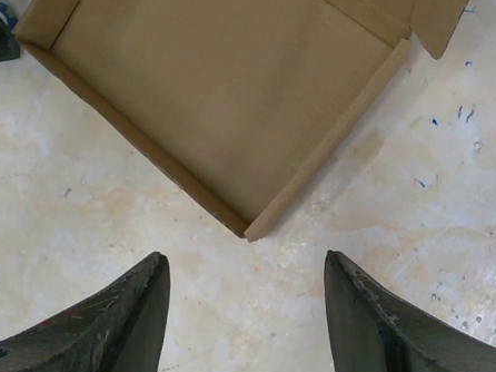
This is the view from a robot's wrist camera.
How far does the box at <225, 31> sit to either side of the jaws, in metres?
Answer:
0.017 metres left
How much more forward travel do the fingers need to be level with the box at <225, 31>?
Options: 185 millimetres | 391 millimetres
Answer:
185 millimetres
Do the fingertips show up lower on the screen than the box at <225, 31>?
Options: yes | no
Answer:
yes
